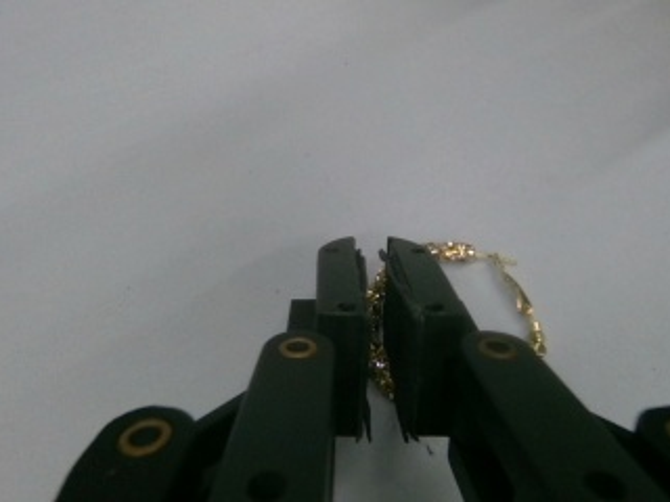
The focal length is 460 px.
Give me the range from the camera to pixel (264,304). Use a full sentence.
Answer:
The depth of pixel (264,304) is 11.6 centimeters.
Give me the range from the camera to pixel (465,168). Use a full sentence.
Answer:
The depth of pixel (465,168) is 13.3 centimeters.
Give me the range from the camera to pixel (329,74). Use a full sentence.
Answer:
The depth of pixel (329,74) is 14.6 centimeters.
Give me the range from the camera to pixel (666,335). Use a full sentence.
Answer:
The depth of pixel (666,335) is 11.3 centimeters.
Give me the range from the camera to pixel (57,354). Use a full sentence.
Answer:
The depth of pixel (57,354) is 11.1 centimeters.
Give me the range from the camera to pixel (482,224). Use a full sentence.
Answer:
The depth of pixel (482,224) is 12.5 centimeters.
